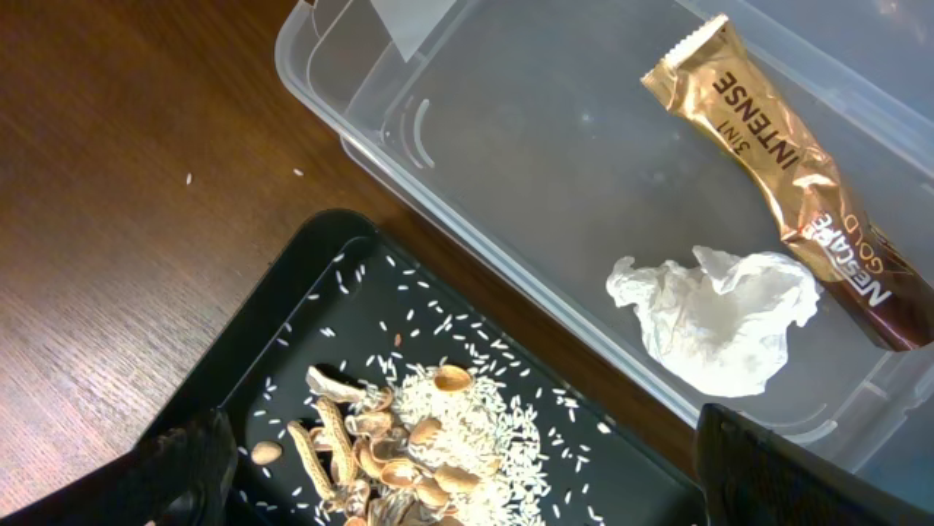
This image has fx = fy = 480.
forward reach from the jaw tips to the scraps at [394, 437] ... 4.8 in.
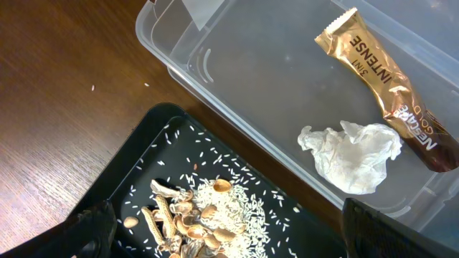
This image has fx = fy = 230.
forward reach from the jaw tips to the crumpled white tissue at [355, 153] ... 4.0 in.
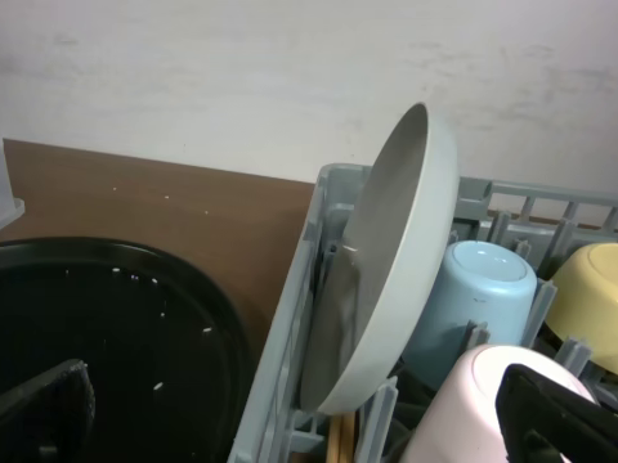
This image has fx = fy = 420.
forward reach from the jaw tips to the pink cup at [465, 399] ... 2.4 in.
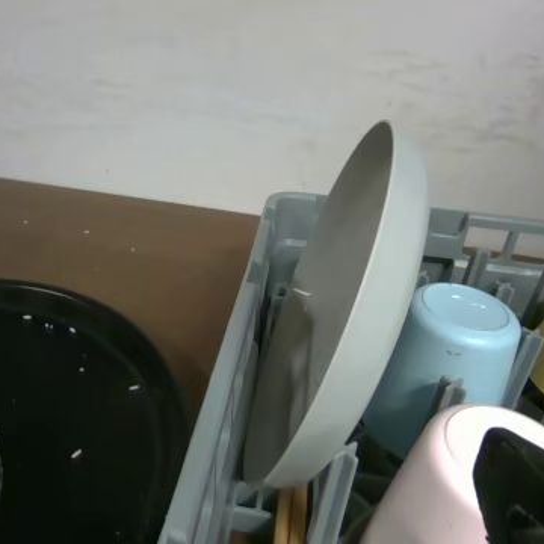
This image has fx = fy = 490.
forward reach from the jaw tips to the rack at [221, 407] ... 3.1 in.
